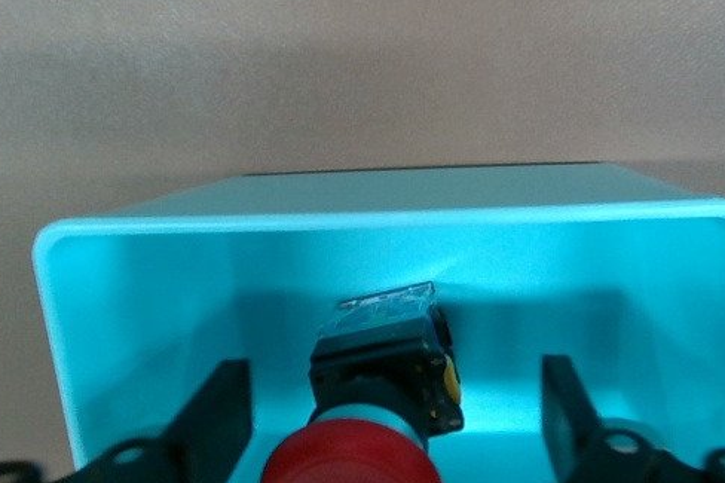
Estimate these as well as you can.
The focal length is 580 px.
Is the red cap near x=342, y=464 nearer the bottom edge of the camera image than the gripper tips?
Yes.
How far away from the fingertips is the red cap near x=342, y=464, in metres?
0.058 metres away.
